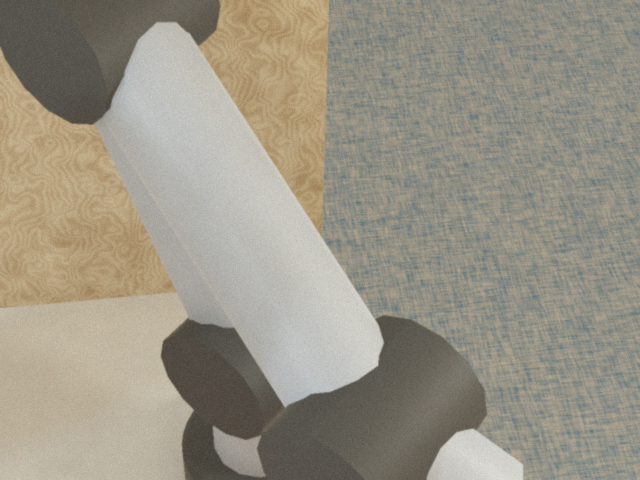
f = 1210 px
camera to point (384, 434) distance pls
0.55 metres
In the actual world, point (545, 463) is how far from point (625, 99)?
0.88 metres
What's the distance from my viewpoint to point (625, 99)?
2.36 metres
